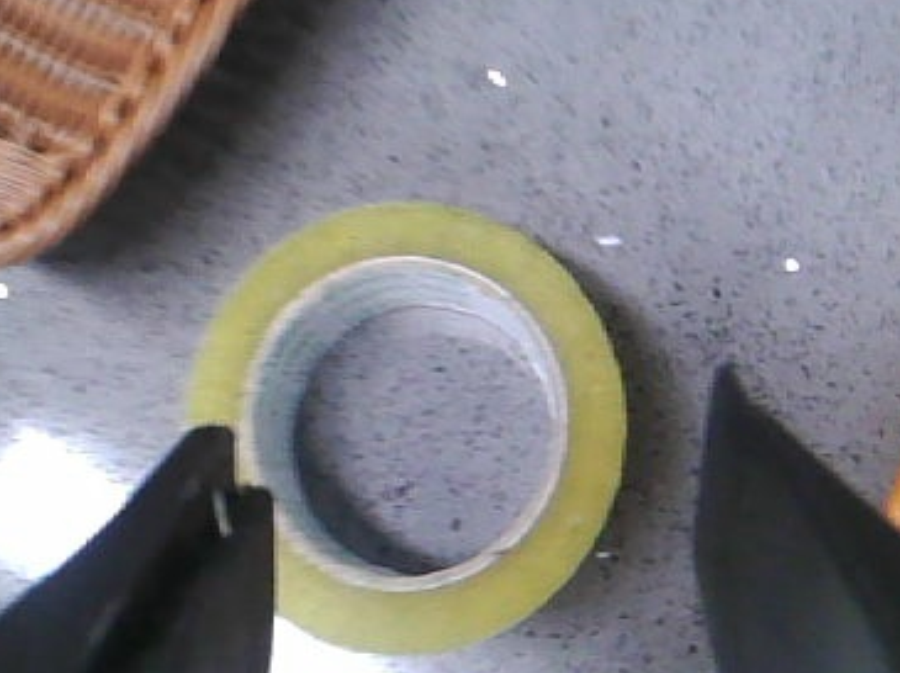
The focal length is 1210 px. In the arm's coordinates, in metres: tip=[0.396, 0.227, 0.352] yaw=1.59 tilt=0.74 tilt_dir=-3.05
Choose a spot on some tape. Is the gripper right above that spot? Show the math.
Tape: at (371, 262)
Spot straight below the gripper: (533, 594)
Offset right in the image ≈ -0.038 m
Offset up in the image ≈ 0.083 m
Image right, in the arm's axes = (cos(yaw), sin(yaw)) = (cos(1.59), sin(1.59)) = (-0.019, 1.000)
Image up, in the arm's axes = (-sin(yaw), cos(yaw)) = (-1.000, -0.019)
Move = offset right * image right + offset up * image up = -0.038 * (-0.019, 1.000) + 0.083 * (-1.000, -0.019) = (-0.082, -0.040) m
Target = tip + move = (0.396, 0.227) + (-0.082, -0.040) = (0.314, 0.187) m
Length of the move = sqrt((-0.082)^2 + (-0.040)^2) = 0.091 m
Lined up (within 0.02 m)? 0.091 >= 0.02, so no
